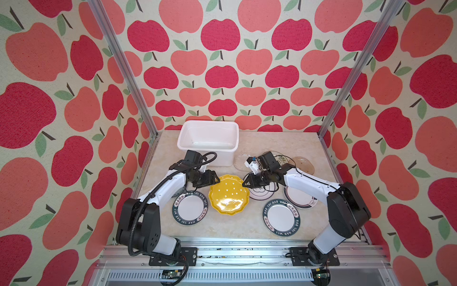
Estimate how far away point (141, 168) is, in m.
1.108
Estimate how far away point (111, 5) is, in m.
0.724
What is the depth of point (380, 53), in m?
0.785
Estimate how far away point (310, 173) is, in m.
1.019
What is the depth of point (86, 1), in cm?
68.1
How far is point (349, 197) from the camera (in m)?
0.510
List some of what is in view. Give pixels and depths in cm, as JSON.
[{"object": "white plate lettered dark rim", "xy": [281, 216], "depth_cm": 86.0}]
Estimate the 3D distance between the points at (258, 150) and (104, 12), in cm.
100.9
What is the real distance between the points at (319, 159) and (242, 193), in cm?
57.7
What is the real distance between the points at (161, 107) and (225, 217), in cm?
77.2
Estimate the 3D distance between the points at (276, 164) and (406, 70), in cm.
60.6
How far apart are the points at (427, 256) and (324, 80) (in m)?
0.859
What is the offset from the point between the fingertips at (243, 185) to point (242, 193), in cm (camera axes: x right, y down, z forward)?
-0.7, 3.7, -2.4
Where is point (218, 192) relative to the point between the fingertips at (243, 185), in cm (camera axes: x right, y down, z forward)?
-12.4, 2.9, -2.7
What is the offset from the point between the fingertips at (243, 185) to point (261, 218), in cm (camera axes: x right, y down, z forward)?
8.9, 15.9, -1.4
